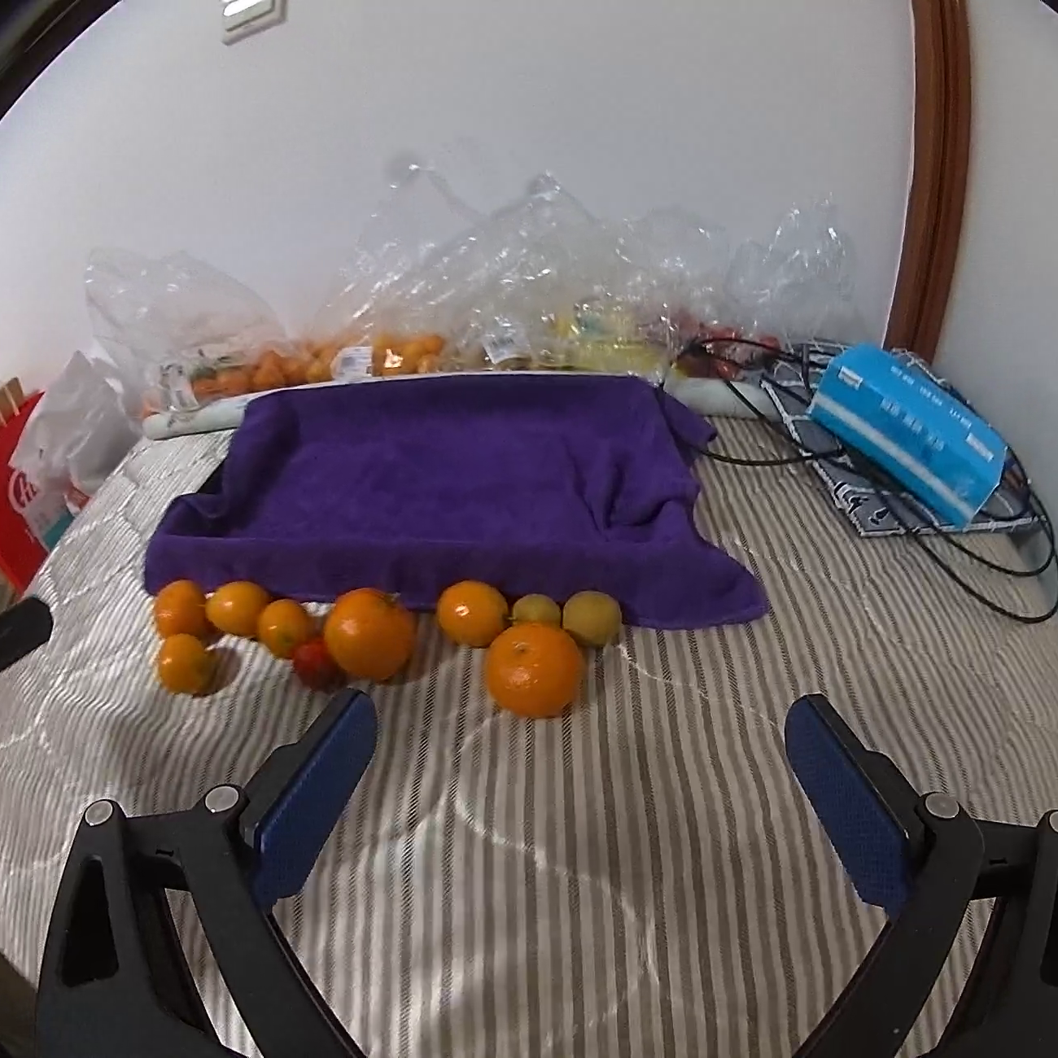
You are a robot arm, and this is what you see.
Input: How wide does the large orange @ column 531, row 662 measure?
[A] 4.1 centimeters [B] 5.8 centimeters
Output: [A]
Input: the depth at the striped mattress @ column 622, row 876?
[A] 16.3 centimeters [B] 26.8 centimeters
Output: [A]
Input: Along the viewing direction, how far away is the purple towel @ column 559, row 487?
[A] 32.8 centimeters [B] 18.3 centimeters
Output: [A]
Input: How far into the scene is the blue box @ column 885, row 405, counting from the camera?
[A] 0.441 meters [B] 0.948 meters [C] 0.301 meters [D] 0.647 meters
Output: [C]
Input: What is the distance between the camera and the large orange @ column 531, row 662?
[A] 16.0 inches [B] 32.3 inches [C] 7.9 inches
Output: [C]
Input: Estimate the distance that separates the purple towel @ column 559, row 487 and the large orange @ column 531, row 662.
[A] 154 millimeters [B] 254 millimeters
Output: [A]
